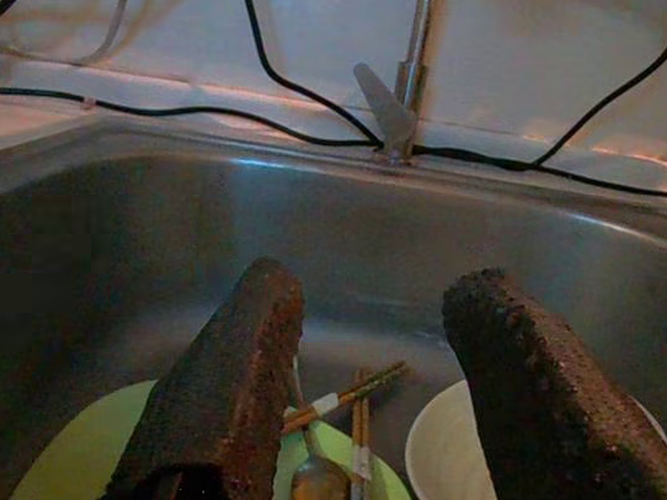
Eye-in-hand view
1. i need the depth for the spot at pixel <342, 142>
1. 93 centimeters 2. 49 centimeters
2
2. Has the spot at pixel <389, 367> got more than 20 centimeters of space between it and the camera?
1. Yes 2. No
1
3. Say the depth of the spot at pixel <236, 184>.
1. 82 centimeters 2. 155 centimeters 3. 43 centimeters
3
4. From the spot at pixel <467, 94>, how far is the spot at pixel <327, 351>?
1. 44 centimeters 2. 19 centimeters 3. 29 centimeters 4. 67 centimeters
3
